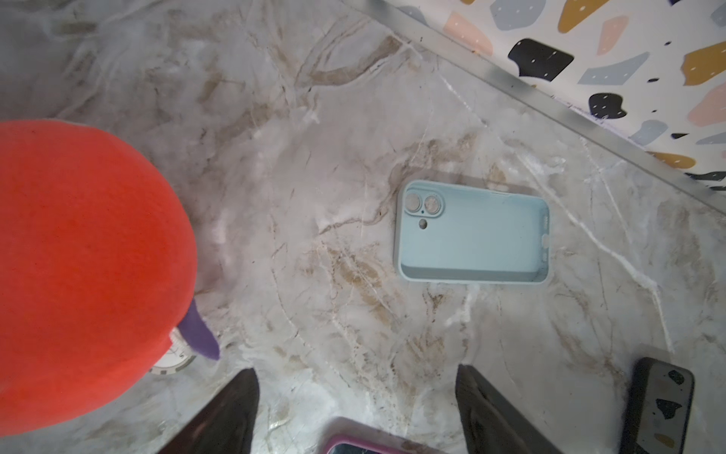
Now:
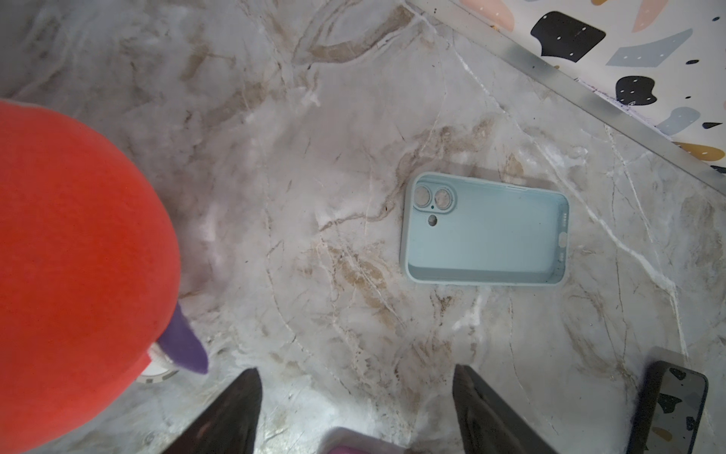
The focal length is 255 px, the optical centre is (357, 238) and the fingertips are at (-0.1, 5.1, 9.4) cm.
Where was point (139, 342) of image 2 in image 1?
[160, 324]
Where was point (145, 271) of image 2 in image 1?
[171, 262]
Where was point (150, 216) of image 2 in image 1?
[171, 215]
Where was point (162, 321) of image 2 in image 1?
[182, 308]
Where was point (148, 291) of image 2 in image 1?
[172, 279]
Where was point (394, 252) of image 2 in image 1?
[388, 253]
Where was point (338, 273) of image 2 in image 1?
[336, 272]
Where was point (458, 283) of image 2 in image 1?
[448, 281]
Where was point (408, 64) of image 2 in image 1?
[398, 85]
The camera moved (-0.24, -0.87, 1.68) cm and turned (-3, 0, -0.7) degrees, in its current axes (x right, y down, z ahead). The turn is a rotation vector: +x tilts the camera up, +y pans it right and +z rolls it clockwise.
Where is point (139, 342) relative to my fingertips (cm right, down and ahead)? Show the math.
Same point in image 1: (160, 324)
Lens distortion: small
Corrected for the turn = (160, 324) rotated by (3, 0, 0.7) degrees = (162, 307)
Shift in y = 307 - 342 = -35 px
Pixels from centre = 307 - 238 = 69 px
Depth = (focal length * move down - pixels from centre * move ahead) / shift = (255 * (-0.87) - 69 * 1.68) / (-35) = (-221.85 - 115.92) / (-35) = -337.77 / (-35) = 9.7 cm
Right of the camera: about -8.3 cm
Down from the camera: about 3.6 cm
From the fingertips = (right, down, depth) - fingertips = (-8.3, 3.6, 9.7) - (-0.1, 5.1, 9.4) = (-8.2, -1.5, 0.3) cm
If I closed now, would that point be between the fingertips? no
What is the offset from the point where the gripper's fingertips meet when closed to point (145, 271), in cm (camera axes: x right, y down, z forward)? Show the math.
Same point in image 1: (171, 262)
Lens distortion: small
Corrected for the turn = (171, 262) rotated by (3, 0, 0.7) degrees = (171, 246)
Shift in x = 171 - 145 = 26 px
Pixels from centre = 171 - 357 = -186 px
Depth = (focal length * move right - pixels from centre * move ahead) / shift = (255 * (-0.24) - (-186) * 1.68) / 26 = (-61.2 - (-312.48)) / 26 = 251.28 / 26 = 9.7 cm
Right of the camera = (x - centre x) * depth / focal length = (145 - 357) * 9.7 / 255 = -8.1 cm
Down from the camera = (y - centre y) * depth / focal length = (271 - 238) * 9.7 / 255 = 1.3 cm
From the fingertips = (right, down, depth) - fingertips = (-8.1, 1.3, 9.7) - (-0.1, 5.1, 9.4) = (-8.0, -3.8, 0.3) cm
If I closed now, would that point be between the fingertips? no
